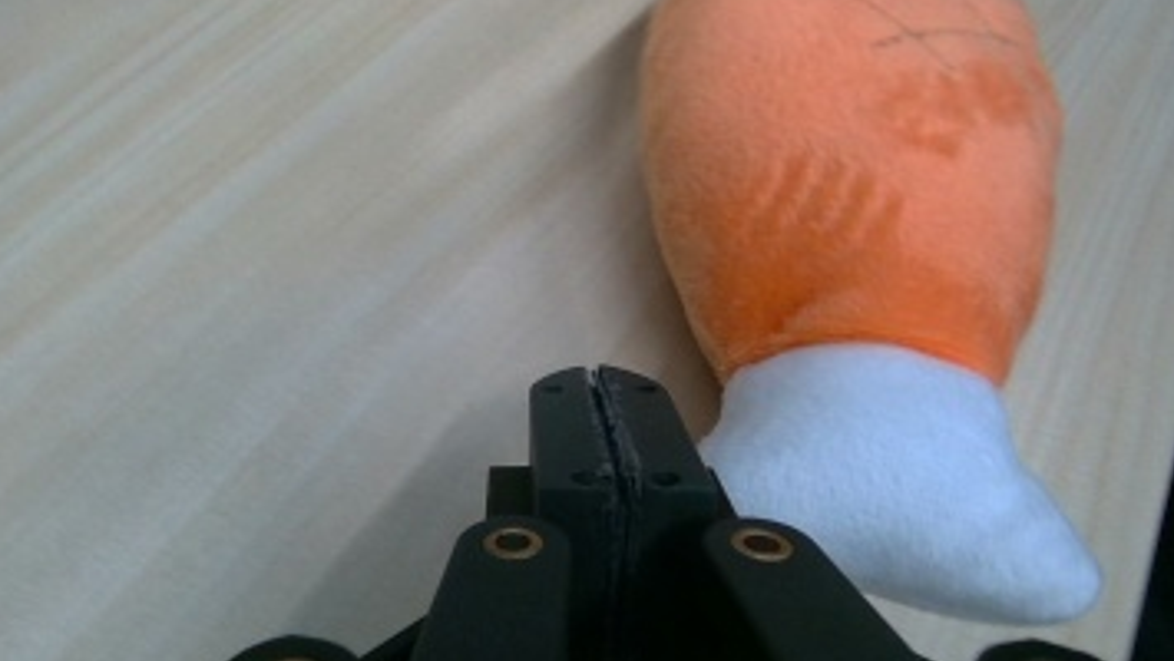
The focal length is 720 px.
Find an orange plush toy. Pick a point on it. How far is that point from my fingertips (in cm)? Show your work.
Where the fingertips would meet: at (590, 431), depth: about 11.4 cm
Orange plush toy: at (851, 110), depth: about 12.4 cm
Forward = object depth - fingertip depth = 12.4 - 11.4 = 1.0 cm
Right of the fingertips: about 4.6 cm
Down from the fingertips: about -5.5 cm
Total distance = sqrt(forward^2 + right^2 + down^2) = sqrt(1.0^2 + 4.6^2 + (-5.5)^2) = 7.2 cm
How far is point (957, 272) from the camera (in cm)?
11.6
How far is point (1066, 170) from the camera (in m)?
0.180
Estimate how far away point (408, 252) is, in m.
0.142
